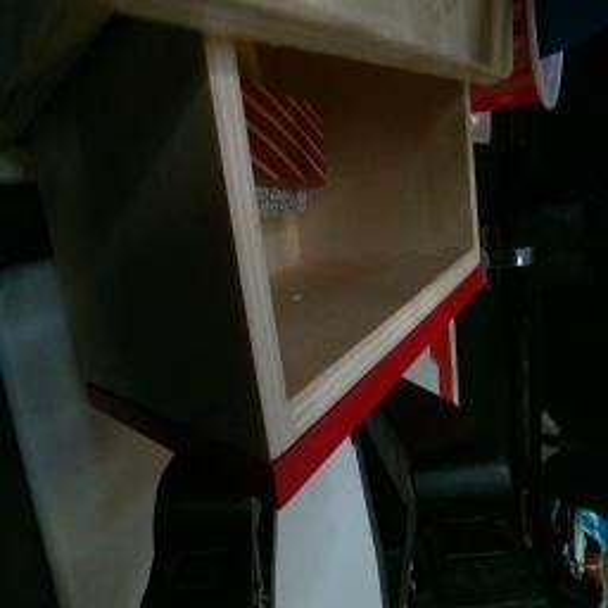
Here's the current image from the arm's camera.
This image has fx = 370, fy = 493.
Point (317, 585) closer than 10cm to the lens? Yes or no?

no

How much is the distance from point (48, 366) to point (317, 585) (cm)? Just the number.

15.8

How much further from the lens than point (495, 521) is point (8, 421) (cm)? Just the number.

3.0

